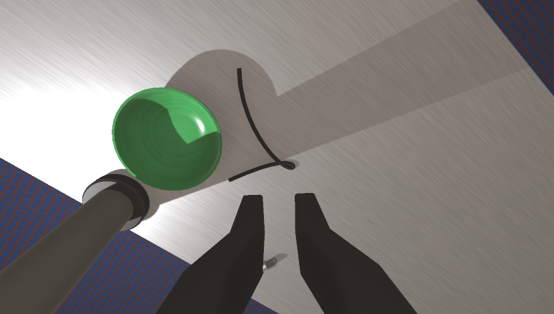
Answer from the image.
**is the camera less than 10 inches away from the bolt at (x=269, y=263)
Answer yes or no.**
No

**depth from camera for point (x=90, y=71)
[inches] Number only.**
13.6

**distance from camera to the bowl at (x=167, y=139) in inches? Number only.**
14.8

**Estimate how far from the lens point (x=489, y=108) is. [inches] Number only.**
15.3

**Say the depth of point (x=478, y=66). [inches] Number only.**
14.5

